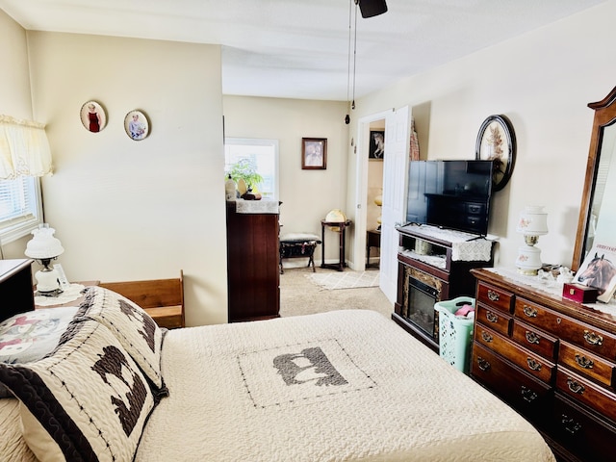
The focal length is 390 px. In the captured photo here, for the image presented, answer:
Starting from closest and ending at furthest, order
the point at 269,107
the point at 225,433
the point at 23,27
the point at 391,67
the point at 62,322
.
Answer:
1. the point at 225,433
2. the point at 62,322
3. the point at 23,27
4. the point at 391,67
5. the point at 269,107

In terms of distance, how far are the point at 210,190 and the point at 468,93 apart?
7.83ft

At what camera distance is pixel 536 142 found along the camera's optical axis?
2752mm

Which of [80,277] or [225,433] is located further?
[80,277]

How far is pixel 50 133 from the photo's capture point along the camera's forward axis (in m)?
3.01

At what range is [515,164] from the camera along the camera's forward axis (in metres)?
2.93

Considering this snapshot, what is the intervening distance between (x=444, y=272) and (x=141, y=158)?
263cm

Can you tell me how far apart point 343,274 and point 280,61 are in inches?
123

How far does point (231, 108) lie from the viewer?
18.4 feet

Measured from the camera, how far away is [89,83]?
3.02 m

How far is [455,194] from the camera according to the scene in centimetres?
330

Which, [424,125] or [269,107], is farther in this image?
[269,107]

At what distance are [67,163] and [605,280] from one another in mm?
3616

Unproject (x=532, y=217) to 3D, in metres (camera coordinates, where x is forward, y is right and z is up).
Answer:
(2.40, 1.37, 0.09)

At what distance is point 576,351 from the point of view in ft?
6.23

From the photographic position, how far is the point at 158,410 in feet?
4.55

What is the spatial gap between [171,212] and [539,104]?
9.54 feet

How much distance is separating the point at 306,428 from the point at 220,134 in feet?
8.55

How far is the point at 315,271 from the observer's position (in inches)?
231

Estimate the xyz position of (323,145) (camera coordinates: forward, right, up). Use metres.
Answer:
(6.03, 0.24, 1.31)

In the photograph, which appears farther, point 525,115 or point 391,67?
point 391,67

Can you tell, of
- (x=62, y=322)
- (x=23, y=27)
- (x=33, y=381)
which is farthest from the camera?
(x=23, y=27)

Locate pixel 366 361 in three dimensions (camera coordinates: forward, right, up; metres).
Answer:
(1.75, 0.26, -0.58)
